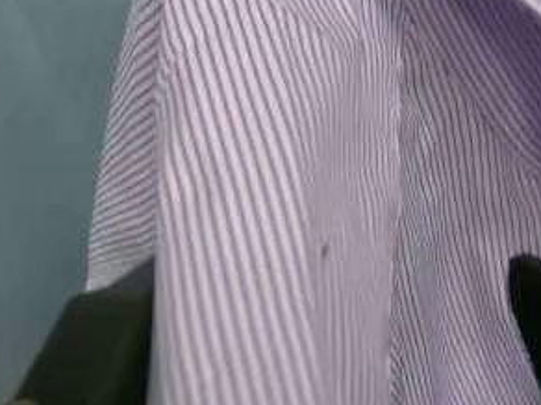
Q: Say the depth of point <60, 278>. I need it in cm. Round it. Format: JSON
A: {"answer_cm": 61}
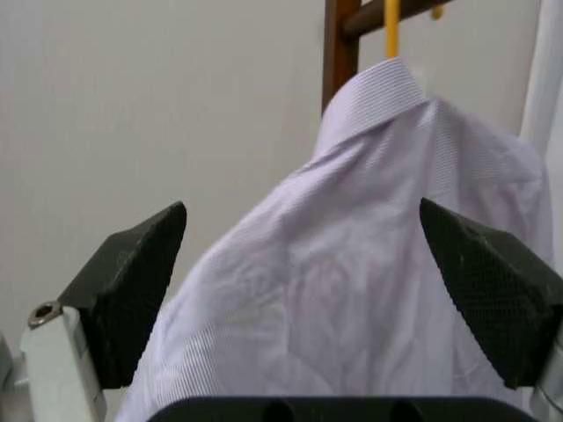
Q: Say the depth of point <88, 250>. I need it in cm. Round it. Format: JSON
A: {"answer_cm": 53}
